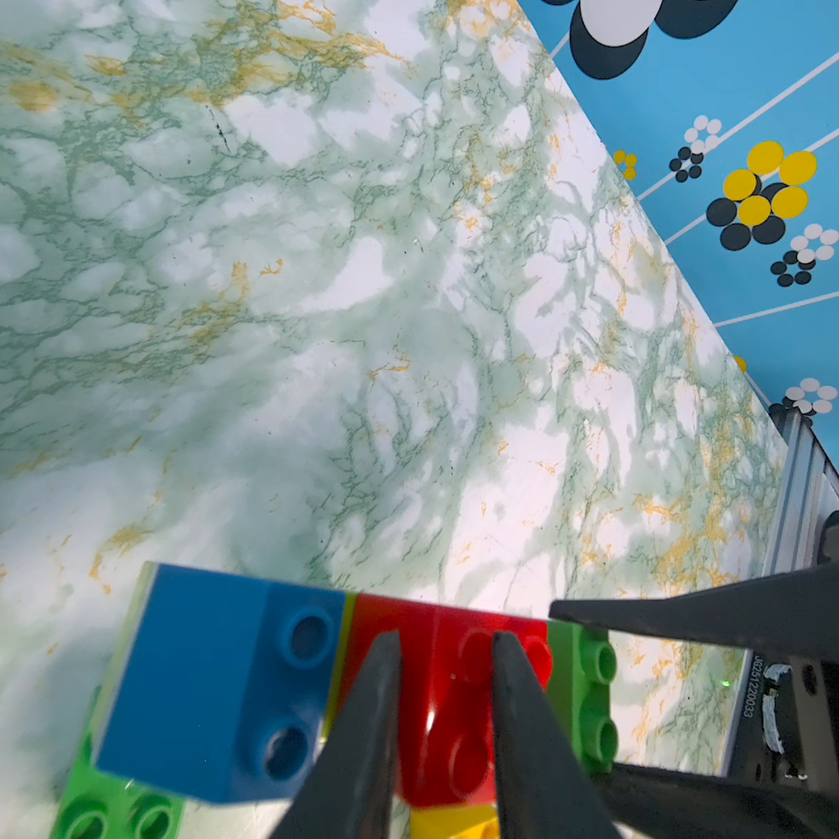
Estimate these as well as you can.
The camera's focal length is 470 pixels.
The left/right displacement of the green brick near x=583, y=654 relative to the tool tip is 3.9 centimetres right.
The off-center distance of the blue brick near x=214, y=718 from the gripper centerline is 3.8 centimetres left.
The remaining forward travel before the fingers are even with the green brick near x=583, y=654 is 1.9 centimetres.
